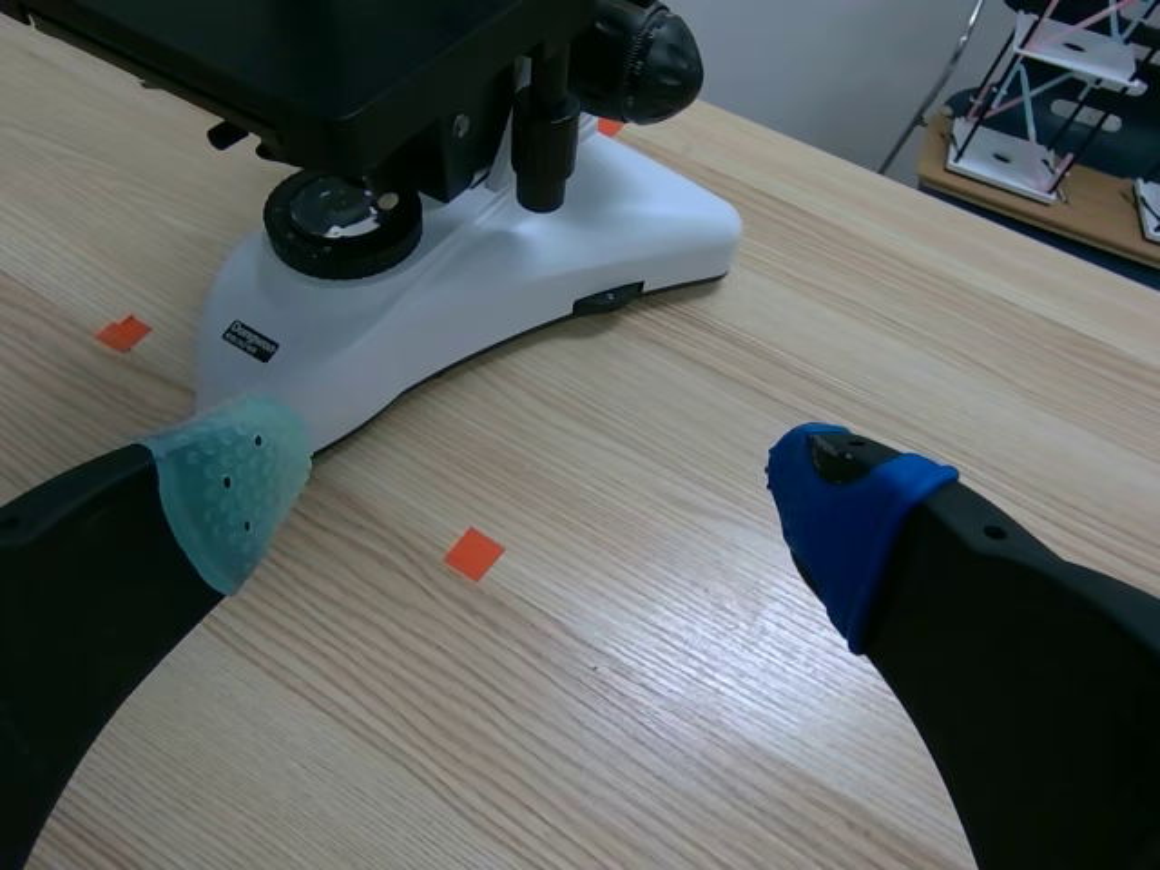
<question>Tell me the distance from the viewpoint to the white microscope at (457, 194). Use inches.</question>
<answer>12.1 in</answer>
